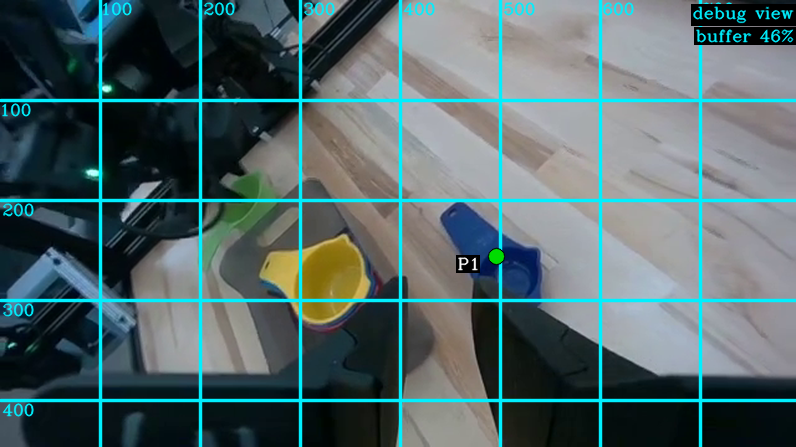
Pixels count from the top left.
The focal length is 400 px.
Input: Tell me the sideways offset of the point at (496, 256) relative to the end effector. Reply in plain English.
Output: With respect to the gripper tips, the lateral displacement of the point at (496, 256) is 67 mm to the right.
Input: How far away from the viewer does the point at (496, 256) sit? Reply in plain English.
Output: In camera coordinates, the point at (496, 256) has a depth of 338 mm.
